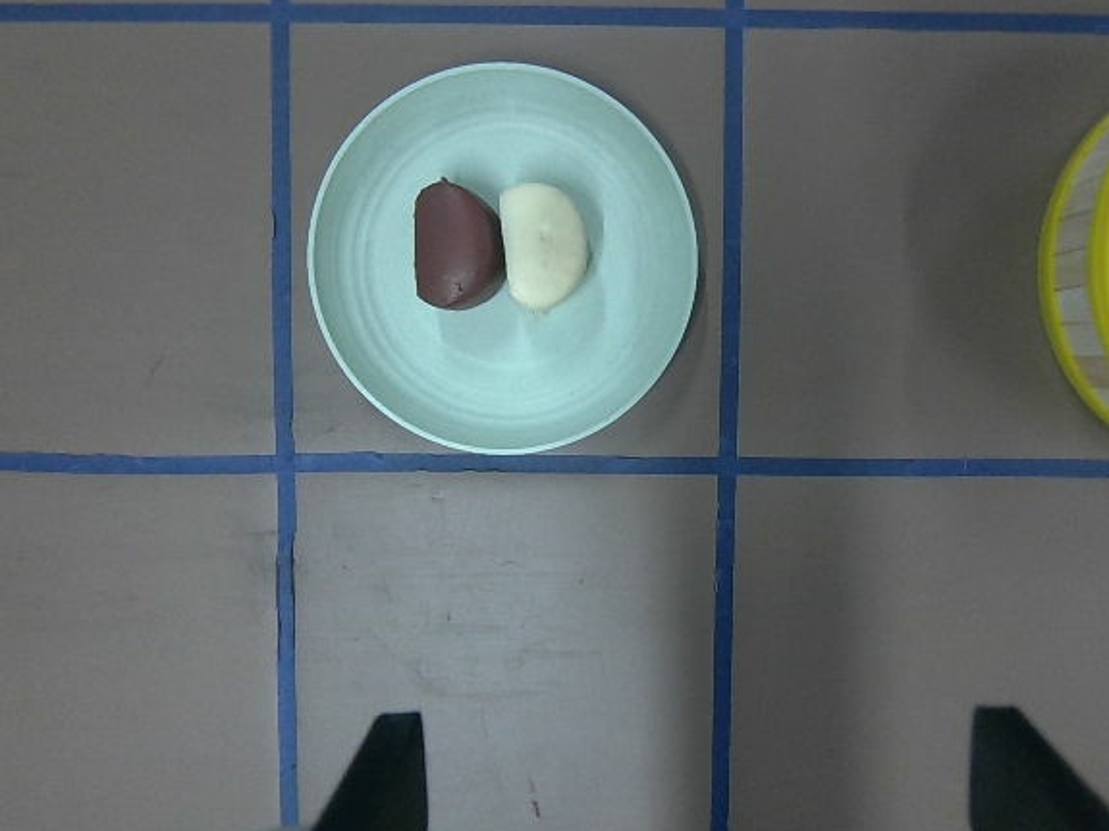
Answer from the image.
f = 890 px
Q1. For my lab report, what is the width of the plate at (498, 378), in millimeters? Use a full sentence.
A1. The estimated width of the plate at (498, 378) is 200 mm.

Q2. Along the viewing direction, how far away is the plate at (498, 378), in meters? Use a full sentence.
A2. In camera coordinates, the plate at (498, 378) has a depth of 0.484 m.

